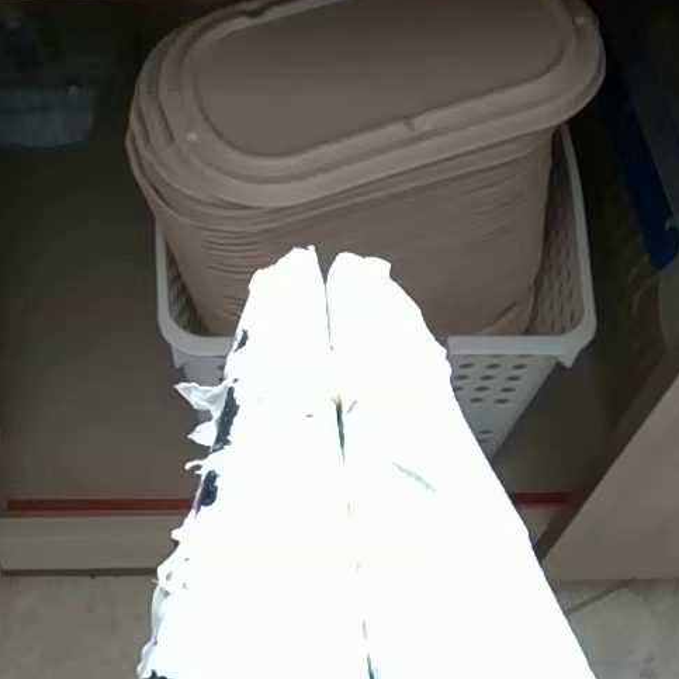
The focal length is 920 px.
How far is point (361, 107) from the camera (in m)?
0.458
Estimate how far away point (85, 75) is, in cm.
90.3
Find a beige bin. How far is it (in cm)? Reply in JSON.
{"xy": [342, 123], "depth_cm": 45.5}
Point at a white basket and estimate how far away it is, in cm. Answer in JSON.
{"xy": [505, 364], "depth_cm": 54.8}
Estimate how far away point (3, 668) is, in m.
0.703
